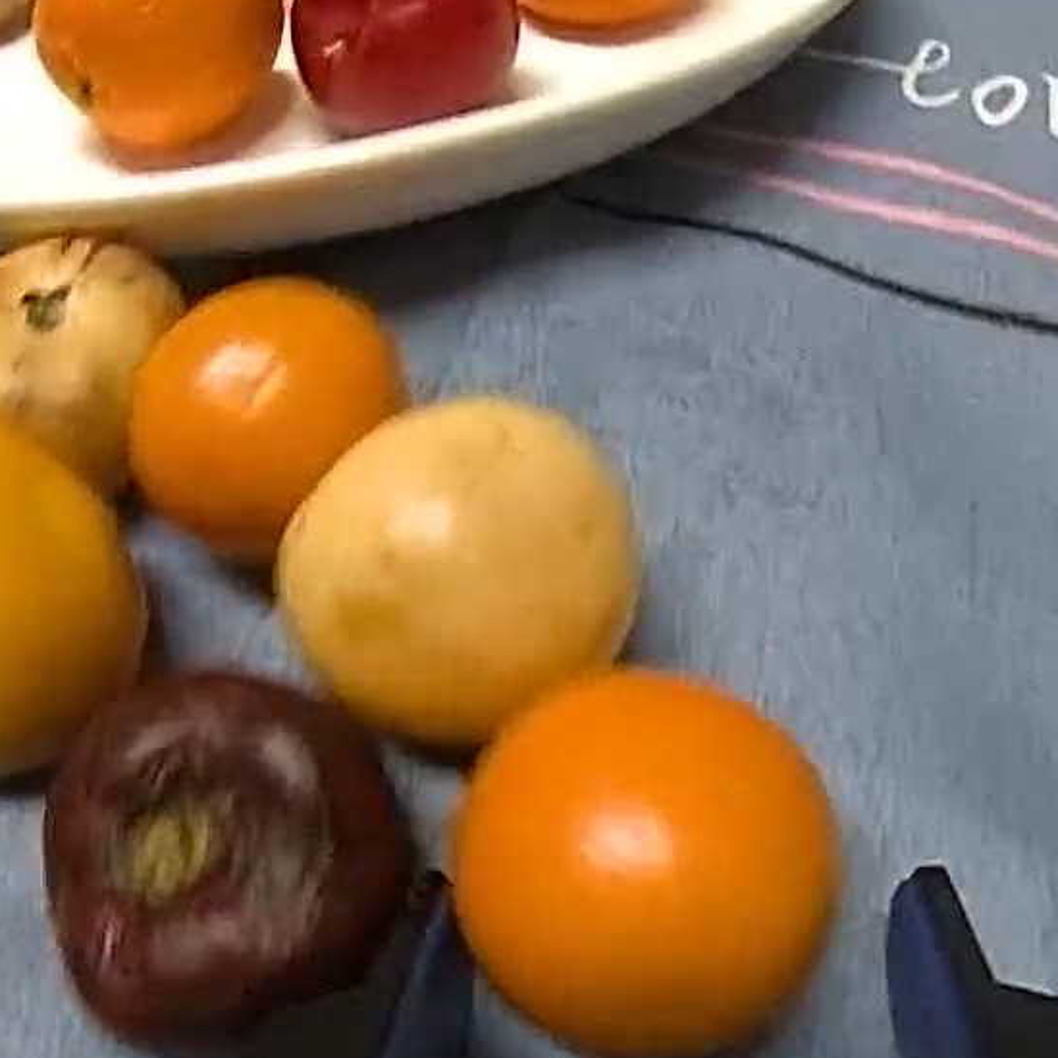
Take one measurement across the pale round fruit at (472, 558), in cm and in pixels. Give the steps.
Actual span ≈ 3.9 cm
Endpoints: (307, 664), (618, 466)
Span in pixels = √((618 - 307)² + (664 - 466)²) = 369 px
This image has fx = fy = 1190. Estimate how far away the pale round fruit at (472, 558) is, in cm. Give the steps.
Distance from the camera = focal length × actual span / span in pixels = 1190 × 3.9 / 369 = 12.6 cm
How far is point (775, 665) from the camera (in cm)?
14.5
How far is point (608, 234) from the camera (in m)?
0.189
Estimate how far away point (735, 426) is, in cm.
16.7
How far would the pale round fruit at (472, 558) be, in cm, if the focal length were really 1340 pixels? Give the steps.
Distance from the camera = focal length × actual span / span in pixels = 1340 × 3.9 / 369 = 14.2 cm
